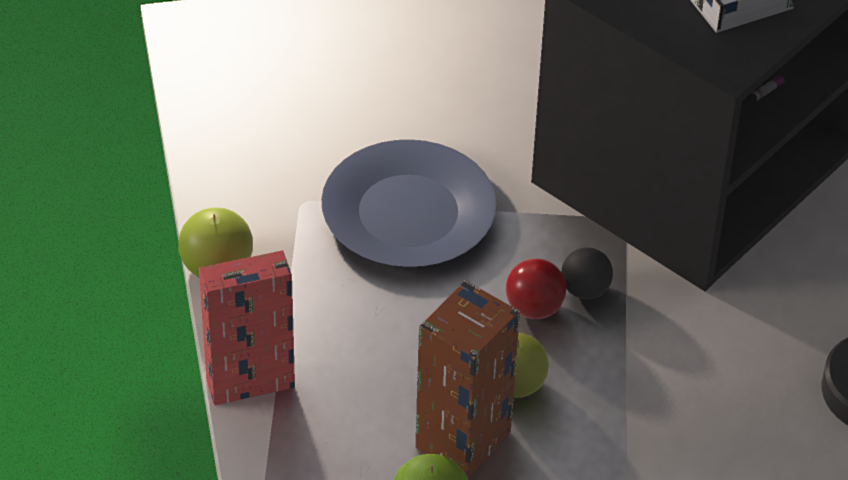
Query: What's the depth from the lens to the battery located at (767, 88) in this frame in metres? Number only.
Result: 2.7
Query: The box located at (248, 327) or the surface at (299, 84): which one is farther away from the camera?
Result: surface at (299, 84)
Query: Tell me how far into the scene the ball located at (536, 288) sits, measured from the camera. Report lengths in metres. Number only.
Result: 2.7
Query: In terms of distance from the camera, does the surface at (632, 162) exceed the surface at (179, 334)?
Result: No
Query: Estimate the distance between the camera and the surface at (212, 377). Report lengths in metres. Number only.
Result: 2.6
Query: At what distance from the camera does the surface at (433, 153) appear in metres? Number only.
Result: 2.9
